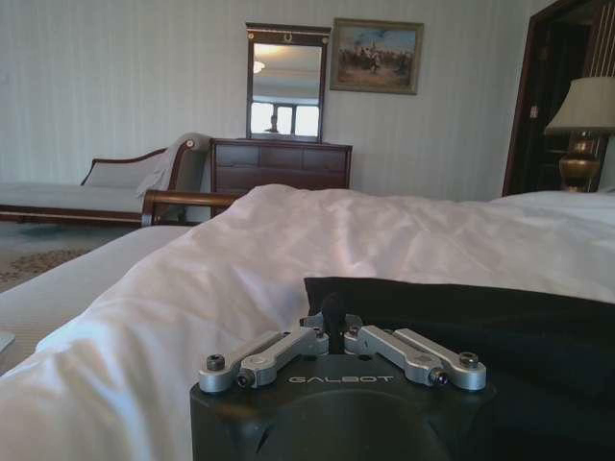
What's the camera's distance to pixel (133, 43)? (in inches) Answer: 133.1
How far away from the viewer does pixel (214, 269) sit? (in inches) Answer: 15.4
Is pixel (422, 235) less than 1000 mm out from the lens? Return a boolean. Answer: True
